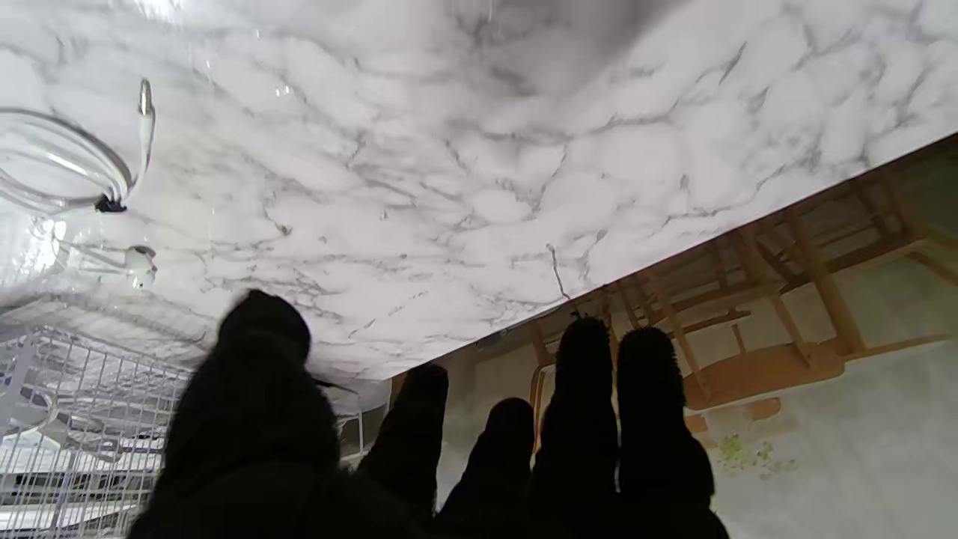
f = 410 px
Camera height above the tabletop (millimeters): 175
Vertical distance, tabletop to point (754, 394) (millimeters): 113
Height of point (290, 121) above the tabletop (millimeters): 0
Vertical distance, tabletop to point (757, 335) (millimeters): 41
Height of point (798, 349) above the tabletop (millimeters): 75
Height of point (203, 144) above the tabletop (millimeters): 0
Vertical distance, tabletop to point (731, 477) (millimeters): 197
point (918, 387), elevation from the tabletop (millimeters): 146
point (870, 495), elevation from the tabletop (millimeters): 233
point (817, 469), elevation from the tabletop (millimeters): 203
